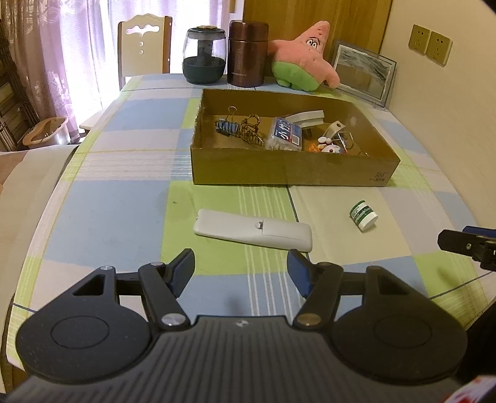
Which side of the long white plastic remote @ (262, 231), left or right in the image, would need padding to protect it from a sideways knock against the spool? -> right
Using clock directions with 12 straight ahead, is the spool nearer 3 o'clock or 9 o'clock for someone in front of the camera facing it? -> 9 o'clock
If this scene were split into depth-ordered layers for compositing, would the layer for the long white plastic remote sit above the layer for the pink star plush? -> yes
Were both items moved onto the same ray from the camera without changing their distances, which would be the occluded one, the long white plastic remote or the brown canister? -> the brown canister
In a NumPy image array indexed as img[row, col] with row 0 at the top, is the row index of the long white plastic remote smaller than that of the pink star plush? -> no
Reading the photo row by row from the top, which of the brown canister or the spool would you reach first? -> the brown canister
